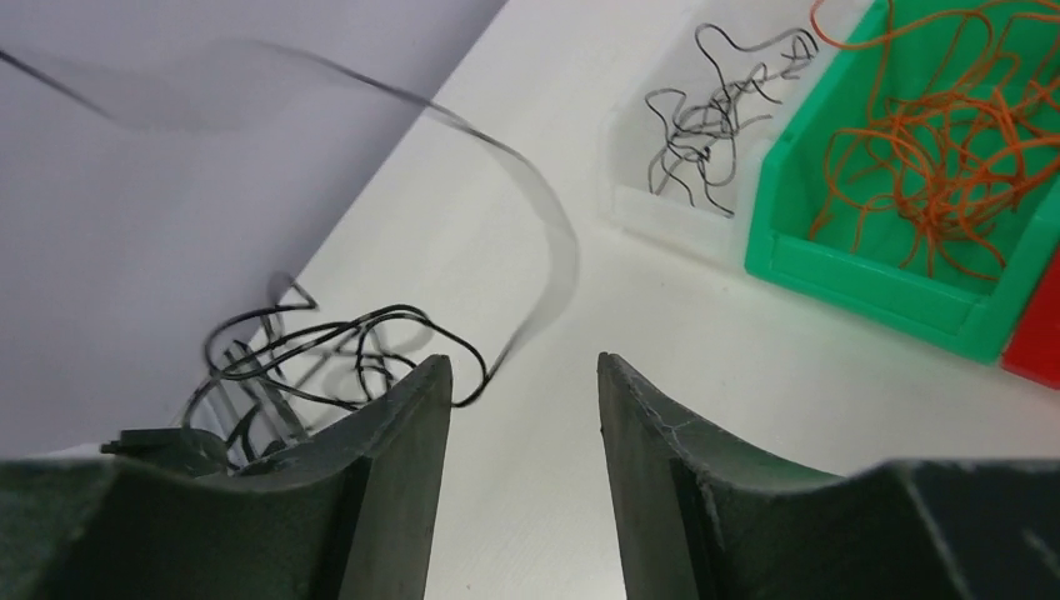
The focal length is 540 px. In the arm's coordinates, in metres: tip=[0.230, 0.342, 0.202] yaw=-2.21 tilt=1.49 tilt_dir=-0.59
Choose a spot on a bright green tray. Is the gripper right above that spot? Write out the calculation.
Bright green tray: pixel (955, 309)
Where the gripper would land: (717, 506)
Error right in the picture ≈ 0.126 m
Error up in the picture ≈ 0.058 m
Picture right, in the arm's axes = (cos(yaw), sin(yaw)) = (cos(-2.21), sin(-2.21)) = (-0.597, -0.803)
Picture up, in the arm's axes = (-sin(yaw), cos(yaw)) = (0.803, -0.597)
Move = error right × picture right + error up × picture up = 0.126 × (-0.597, -0.803) + 0.058 × (0.803, -0.597) = (-0.029, -0.136) m
Goal = tip + move = (0.230, 0.342) + (-0.029, -0.136) = (0.201, 0.206) m
Length of the move = √((-0.029)² + (-0.136)²) = 0.139 m
Lined up (within 0.02 m)? 0.139 ≥ 0.02, so no
